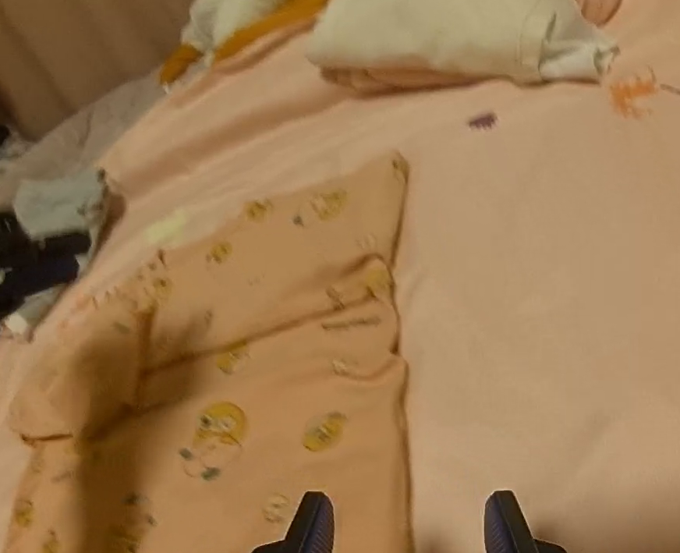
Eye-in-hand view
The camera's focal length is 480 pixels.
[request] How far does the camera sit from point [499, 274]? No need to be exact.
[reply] approximately 9in
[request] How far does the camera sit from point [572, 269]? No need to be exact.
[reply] approximately 9in
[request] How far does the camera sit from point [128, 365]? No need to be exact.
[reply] approximately 13in
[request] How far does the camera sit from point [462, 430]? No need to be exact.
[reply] approximately 7in
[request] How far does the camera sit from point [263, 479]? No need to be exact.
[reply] approximately 8in
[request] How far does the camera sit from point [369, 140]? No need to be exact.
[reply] approximately 16in
